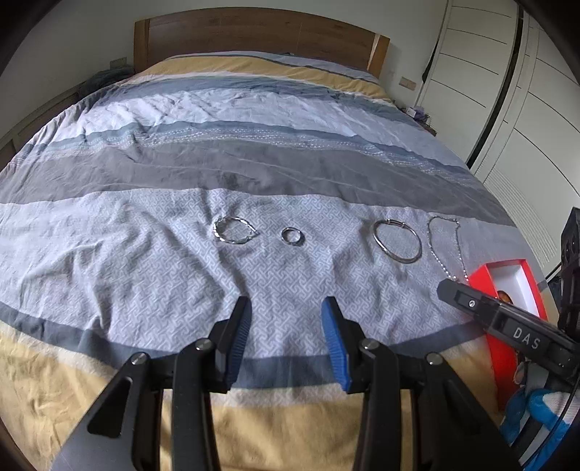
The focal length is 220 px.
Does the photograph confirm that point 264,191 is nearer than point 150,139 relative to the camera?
Yes

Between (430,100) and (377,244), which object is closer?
(377,244)

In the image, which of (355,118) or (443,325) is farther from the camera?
(355,118)

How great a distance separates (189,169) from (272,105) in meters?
0.389

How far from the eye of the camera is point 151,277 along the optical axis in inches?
6.43

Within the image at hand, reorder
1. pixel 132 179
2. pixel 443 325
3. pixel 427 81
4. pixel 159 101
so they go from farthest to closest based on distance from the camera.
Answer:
pixel 427 81, pixel 159 101, pixel 132 179, pixel 443 325

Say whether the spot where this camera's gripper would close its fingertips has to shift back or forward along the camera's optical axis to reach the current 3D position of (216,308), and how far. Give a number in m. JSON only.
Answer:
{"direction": "forward", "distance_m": 0.030}

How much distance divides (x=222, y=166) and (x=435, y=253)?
1.005 ft

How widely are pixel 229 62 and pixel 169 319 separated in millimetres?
1248

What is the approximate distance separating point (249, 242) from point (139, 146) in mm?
291

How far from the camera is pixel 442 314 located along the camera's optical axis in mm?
188

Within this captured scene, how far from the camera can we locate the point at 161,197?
0.734 feet

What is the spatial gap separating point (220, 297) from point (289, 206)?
130 mm

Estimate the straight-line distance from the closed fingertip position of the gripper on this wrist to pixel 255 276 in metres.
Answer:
0.063

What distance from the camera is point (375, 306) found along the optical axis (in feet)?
0.617

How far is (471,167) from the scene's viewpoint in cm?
107.1

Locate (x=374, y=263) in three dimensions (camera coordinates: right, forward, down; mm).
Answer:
(90, 218, 21)

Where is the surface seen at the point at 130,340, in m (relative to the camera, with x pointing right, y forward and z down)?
(-0.119, 0.126, 0.073)

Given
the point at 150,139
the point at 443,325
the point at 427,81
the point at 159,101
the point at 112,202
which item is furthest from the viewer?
the point at 427,81

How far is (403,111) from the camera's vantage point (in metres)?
1.419

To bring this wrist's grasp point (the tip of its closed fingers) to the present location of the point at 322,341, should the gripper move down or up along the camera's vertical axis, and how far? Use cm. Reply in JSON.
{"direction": "down", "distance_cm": 4.1}

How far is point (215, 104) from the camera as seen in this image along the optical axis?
0.479m

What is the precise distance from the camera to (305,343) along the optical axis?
15.6cm

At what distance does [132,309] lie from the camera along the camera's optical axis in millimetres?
142

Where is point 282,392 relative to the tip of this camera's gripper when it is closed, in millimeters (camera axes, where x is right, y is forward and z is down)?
(-3, -2, 68)

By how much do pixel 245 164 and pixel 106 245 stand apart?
0.205m

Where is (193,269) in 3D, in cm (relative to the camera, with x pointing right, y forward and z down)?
(-8.1, 17.8, 2.2)
